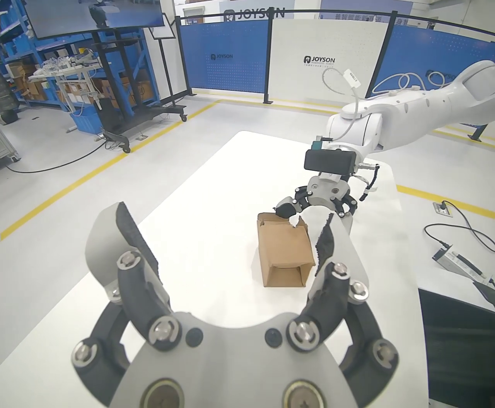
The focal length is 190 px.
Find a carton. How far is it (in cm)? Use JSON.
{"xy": [284, 248], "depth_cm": 30.4}
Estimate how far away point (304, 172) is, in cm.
59.8
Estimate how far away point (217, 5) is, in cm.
285.1
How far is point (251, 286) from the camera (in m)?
0.341
